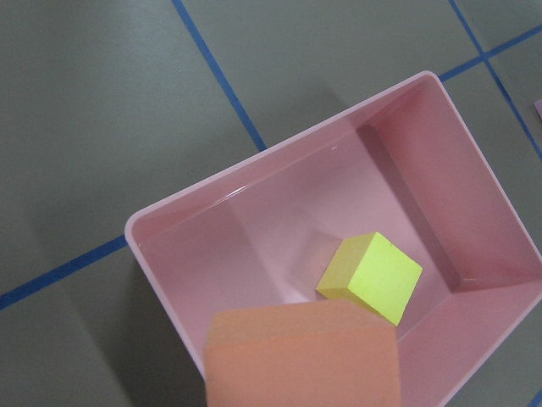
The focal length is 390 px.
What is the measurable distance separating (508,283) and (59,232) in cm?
44.9

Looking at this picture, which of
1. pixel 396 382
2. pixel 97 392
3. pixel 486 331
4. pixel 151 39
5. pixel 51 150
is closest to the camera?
pixel 396 382

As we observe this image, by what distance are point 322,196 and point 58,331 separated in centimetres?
27.5

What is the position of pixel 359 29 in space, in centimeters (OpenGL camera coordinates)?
(11.3, 22.4, -50.1)

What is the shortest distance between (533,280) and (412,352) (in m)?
0.147

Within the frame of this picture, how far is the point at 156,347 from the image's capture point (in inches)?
13.28

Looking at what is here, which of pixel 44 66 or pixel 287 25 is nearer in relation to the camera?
pixel 44 66

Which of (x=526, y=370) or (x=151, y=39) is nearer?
(x=151, y=39)

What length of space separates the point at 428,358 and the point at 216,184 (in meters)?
0.259

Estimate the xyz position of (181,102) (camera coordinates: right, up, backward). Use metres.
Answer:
(-0.089, 0.103, -0.393)

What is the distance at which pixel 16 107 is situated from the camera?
337 millimetres

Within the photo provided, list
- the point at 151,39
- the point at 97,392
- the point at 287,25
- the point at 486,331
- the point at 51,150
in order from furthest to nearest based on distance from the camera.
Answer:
the point at 287,25 > the point at 151,39 > the point at 486,331 > the point at 51,150 > the point at 97,392

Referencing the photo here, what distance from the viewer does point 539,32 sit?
2.117 feet

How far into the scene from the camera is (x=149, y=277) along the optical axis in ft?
0.830

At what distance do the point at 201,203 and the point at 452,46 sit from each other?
1.469 ft

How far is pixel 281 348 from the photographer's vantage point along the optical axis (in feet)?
0.342

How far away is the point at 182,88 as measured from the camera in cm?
39.6

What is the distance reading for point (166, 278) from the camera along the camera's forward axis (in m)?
0.349

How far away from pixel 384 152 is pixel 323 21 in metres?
0.178

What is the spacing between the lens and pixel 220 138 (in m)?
0.400

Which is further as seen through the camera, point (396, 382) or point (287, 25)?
point (287, 25)

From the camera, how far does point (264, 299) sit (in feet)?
1.238

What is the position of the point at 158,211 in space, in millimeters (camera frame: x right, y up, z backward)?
(-79, -4, -277)
